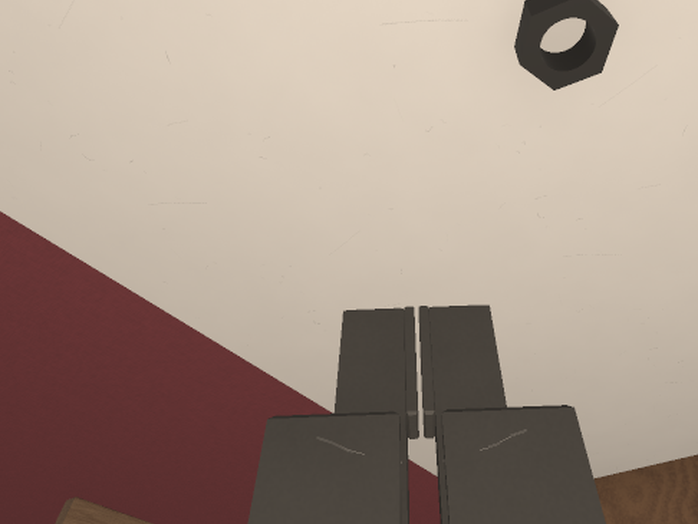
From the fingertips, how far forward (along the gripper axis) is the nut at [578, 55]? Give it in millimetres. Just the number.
158
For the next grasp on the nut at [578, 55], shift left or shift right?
right
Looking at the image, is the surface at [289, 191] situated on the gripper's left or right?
left
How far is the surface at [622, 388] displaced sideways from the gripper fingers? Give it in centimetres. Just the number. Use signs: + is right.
+19.1
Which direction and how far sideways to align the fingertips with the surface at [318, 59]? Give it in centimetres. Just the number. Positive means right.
-4.4
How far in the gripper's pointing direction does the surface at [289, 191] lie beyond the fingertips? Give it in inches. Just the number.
6.9
